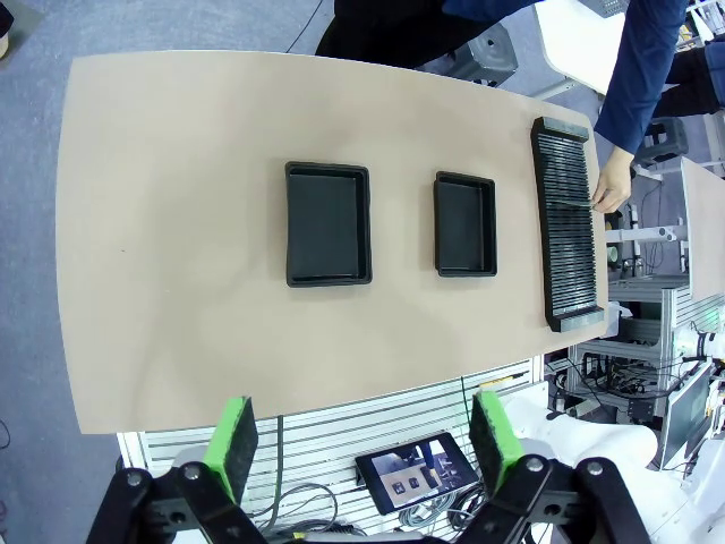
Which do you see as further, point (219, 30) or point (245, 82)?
point (219, 30)

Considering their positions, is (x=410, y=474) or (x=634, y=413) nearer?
(x=410, y=474)

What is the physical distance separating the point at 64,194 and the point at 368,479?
2.525 ft

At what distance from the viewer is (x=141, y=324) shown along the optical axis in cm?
53.9

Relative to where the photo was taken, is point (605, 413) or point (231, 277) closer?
point (231, 277)

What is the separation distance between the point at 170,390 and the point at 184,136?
0.385m

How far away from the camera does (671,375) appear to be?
145.5 cm

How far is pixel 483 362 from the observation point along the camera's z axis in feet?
2.585

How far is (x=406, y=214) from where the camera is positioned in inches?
27.99

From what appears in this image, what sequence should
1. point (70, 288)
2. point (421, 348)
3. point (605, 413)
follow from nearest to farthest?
1. point (70, 288)
2. point (421, 348)
3. point (605, 413)

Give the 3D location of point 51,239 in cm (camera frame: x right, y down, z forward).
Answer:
(-109.9, -13.3, 114.1)

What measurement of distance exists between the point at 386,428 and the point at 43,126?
1.535 metres

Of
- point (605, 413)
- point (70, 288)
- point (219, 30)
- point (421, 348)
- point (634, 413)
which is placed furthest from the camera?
point (605, 413)

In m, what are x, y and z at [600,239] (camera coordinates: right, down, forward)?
(0.625, -0.099, 0.948)

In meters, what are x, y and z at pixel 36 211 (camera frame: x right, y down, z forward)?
(-1.164, -0.235, 1.112)

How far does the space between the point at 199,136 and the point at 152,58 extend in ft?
0.541

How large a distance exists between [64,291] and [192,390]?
0.814 ft

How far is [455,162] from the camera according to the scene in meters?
0.754

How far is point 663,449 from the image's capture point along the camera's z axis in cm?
138.9

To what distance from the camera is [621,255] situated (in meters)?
2.375

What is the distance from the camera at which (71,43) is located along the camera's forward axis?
3.613 feet

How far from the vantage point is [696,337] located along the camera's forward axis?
1358 millimetres

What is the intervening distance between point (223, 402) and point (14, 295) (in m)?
1.157
